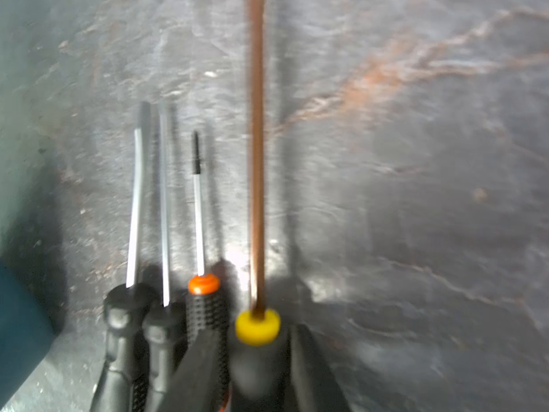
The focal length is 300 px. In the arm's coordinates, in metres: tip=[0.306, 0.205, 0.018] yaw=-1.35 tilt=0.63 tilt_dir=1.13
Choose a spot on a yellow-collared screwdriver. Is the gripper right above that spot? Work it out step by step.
Yellow-collared screwdriver: pixel (256, 326)
Going straight down, the gripper lands at: (253, 353)
Gap right in the picture ≈ 0.006 m
Gap up in the picture ≈ 0.014 m
Picture right, in the arm's axes = (cos(yaw), sin(yaw)) = (cos(-1.35), sin(-1.35)) = (0.219, -0.976)
Picture up, in the arm's axes = (-sin(yaw), cos(yaw)) = (0.976, 0.219)
Move = gap right · picture right + gap up · picture up = 0.006 · (0.219, -0.976) + 0.014 · (0.976, 0.219) = (0.015, -0.003) m
Goal = tip + move = (0.306, 0.205) + (0.015, -0.003) = (0.321, 0.202) m
Length of the move = √(0.015² + (-0.003)²) = 0.015 m
Lined up (within 0.02 m)? 0.015 < 0.02, so yes
